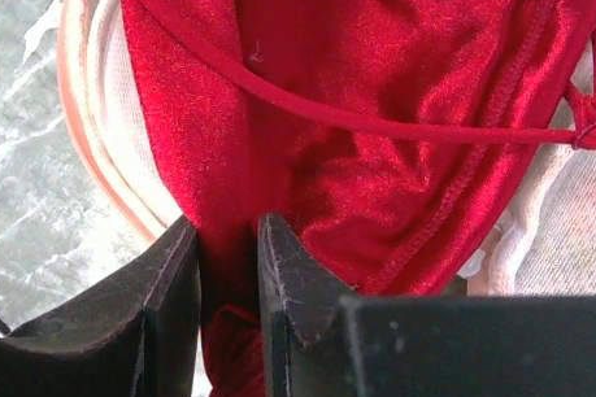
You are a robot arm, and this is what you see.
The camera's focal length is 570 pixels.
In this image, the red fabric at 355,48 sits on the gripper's right.
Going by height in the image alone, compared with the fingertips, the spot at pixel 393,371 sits lower.
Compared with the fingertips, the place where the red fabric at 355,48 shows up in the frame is higher.
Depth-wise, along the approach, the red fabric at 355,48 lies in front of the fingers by 5.8 centimeters.
